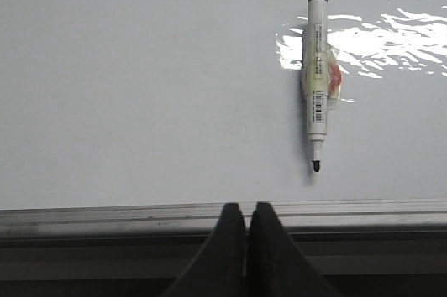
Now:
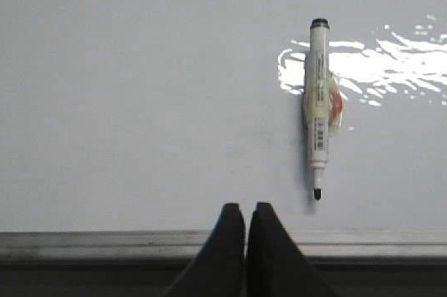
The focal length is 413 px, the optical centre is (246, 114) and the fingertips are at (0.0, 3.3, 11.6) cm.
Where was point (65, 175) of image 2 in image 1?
[61, 153]
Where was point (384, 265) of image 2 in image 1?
[384, 233]
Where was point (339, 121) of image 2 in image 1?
[338, 93]
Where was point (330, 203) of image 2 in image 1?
[330, 174]
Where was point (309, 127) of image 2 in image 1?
[308, 100]
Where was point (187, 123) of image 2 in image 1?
[184, 100]
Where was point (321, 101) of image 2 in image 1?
[319, 74]
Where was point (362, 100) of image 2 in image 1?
[361, 72]
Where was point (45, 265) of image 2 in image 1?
[45, 241]
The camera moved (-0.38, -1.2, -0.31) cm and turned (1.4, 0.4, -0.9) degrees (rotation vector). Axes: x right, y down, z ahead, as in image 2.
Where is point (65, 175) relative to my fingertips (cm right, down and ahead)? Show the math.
Same point in image 1: (61, 153)
Lens distortion: small
Corrected for the turn = (61, 153) rotated by (-1.4, -0.4, 0.9) degrees = (56, 160)
Shift in y = 160 − 175 = -15 px
Pixels from centre = 160 − 114 = 46 px
Depth = (focal length × move down − pixels from centre × move ahead) ÷ shift = (413 × (-1.2) − 46 × (-0.31)) ÷ (-15) = (-495.6 − (-14.26)) ÷ (-15) = -481.34 ÷ (-15) = 32.1 cm
Right of the camera = (x − centre x) × depth ÷ focal length = (65 − 246) × 32.1 ÷ 413 = -14.1 cm
Down from the camera = (y − centre y) × depth ÷ focal length = (175 − 114) × 32.1 ÷ 413 = 4.7 cm
Offset = (right, down, depth) − fingertips = (-14.1, 4.7, 32.1) − (0.0, 3.3, 11.6) = (-14.1, 1.4, 20.5) cm
If I closed now, would that point be between the fingertips? no
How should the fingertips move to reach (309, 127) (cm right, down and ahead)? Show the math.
Same point in image 1: (308, 100)
Lens distortion: small
Corrected for the turn = (308, 100) rotated by (-1.4, -0.4, 0.9) degrees = (305, 111)
Shift in y = 111 − 127 = -16 px
Pixels from centre = 111 − 114 = -3 px
Depth = (focal length × move down − pixels from centre × move ahead) ÷ shift = (413 × (-1.2) − (-3) × (-0.31)) ÷ (-16) = (-495.6 − 0.93) ÷ (-16) = -496.53 ÷ (-16) = 31.0 cm
Right of the camera = (x − centre x) × depth ÷ focal length = (309 − 246) × 31.0 ÷ 413 = 4.7 cm
Down from the camera = (y − centre y) × depth ÷ focal length = (127 − 114) × 31.0 ÷ 413 = 1.0 cm
Offset = (right, down, depth) − fingertips = (4.7, 1.0, 31.0) − (0.0, 3.3, 11.6) = (4.7, -2.3, 19.4) cm
If I closed now, would that point be between the fingertips? no
